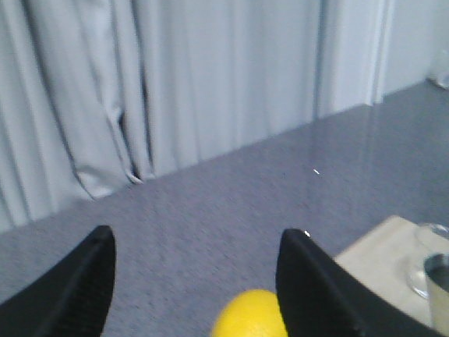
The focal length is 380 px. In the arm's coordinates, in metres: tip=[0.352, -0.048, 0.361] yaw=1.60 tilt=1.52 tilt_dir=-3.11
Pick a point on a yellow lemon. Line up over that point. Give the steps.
Yellow lemon: at (250, 321)
Going straight down, the gripper lands: below the picture
Gap right in the picture: about 0.035 m
Gap up in the picture: about 0.129 m
Picture right, in the arm's axes = (cos(yaw), sin(yaw)) = (cos(1.60), sin(1.60)) = (-0.029, 1.000)
Picture up, in the arm's axes = (-sin(yaw), cos(yaw)) = (-1.000, -0.029)
Move = gap right * picture right + gap up * picture up = 0.035 * (-0.029, 1.000) + 0.129 * (-1.000, -0.029) = (-0.130, 0.031) m
Target = tip + move = (0.352, -0.048) + (-0.130, 0.031) = (0.222, -0.017) m
Length of the move = sqrt((-0.130)^2 + 0.031^2) = 0.134 m
Lined up before moving (within 0.02 m)? 0.134 >= 0.02, so no
